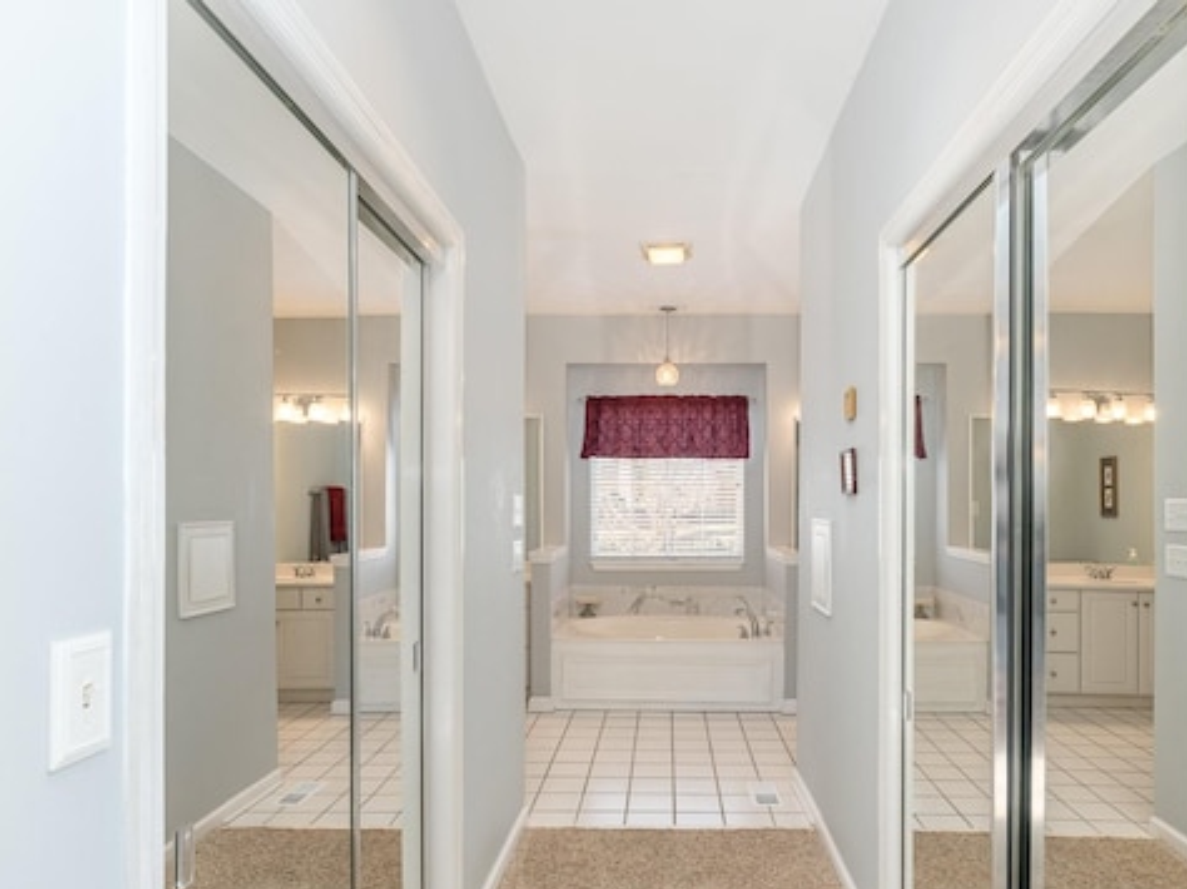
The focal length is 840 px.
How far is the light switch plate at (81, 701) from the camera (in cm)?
84.0
